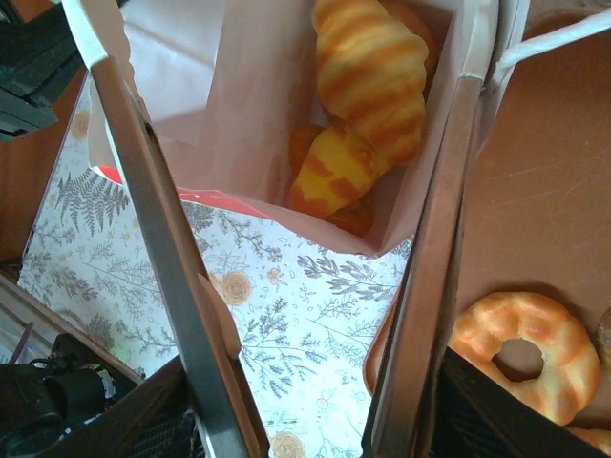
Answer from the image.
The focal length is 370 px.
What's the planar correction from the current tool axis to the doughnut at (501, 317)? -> Right by 15.4 cm, down by 12.2 cm.
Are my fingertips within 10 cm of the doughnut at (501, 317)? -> No.
